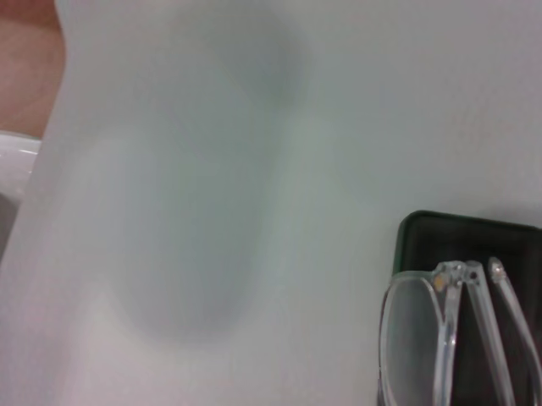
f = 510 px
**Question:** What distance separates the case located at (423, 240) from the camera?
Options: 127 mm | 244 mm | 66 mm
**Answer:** 244 mm

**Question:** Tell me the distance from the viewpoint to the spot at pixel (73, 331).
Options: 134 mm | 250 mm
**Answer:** 250 mm

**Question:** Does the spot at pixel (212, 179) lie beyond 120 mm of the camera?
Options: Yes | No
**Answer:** Yes

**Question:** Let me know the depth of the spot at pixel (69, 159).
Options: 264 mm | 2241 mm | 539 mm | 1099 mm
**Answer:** 264 mm

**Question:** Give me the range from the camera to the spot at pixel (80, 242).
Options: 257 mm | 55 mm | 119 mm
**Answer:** 257 mm

